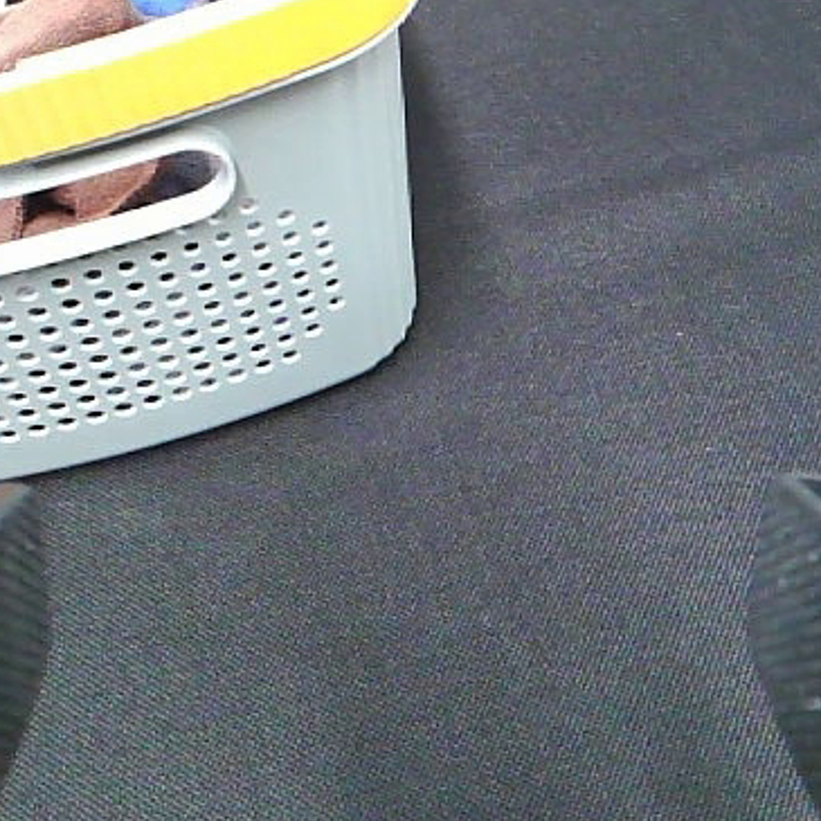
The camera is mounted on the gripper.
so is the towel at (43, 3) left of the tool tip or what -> yes
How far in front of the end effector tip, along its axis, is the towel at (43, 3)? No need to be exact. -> I'd say 12 inches.
